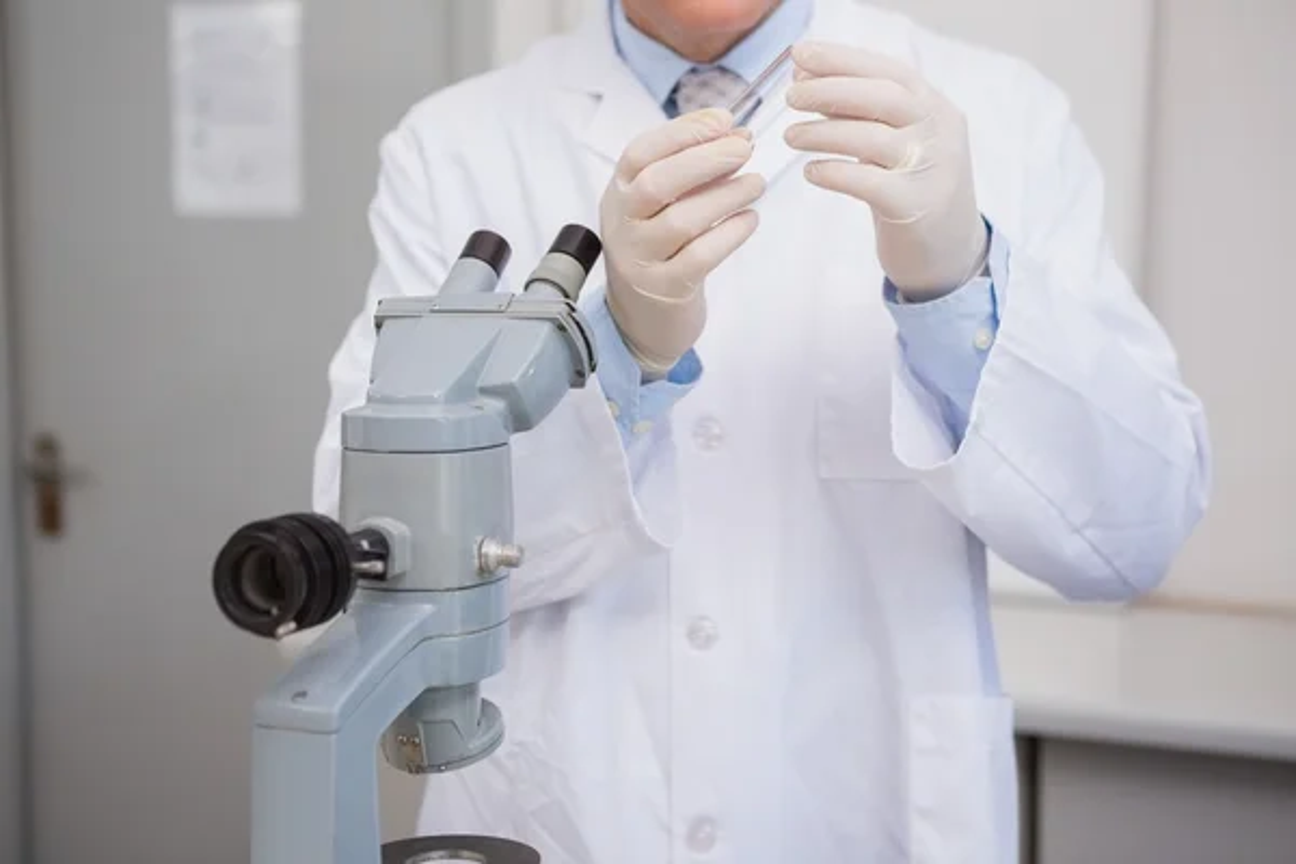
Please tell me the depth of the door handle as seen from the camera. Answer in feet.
9.1 ft.
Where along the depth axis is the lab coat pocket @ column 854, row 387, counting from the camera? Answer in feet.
4.9 ft.
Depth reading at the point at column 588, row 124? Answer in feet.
5.1 ft.
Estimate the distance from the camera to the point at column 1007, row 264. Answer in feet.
4.4 ft.
